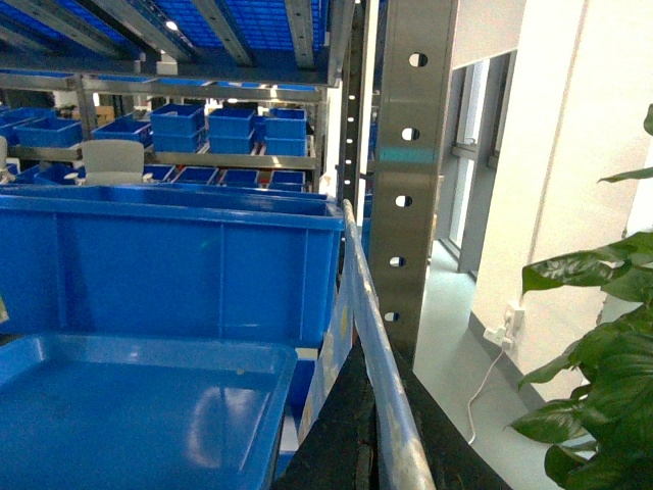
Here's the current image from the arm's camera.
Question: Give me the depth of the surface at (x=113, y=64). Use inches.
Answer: It's roughly 38.0 inches from the lens.

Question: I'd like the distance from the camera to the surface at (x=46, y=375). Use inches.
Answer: 17.5 inches.

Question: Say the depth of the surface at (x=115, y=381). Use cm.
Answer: Roughly 44.1 centimetres from the viewpoint.

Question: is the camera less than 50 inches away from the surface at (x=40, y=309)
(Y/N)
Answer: Y

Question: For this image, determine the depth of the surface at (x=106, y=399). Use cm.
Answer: The camera is 41.2 centimetres from the surface at (x=106, y=399).

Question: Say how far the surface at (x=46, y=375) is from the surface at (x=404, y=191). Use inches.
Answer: 16.9 inches or so.

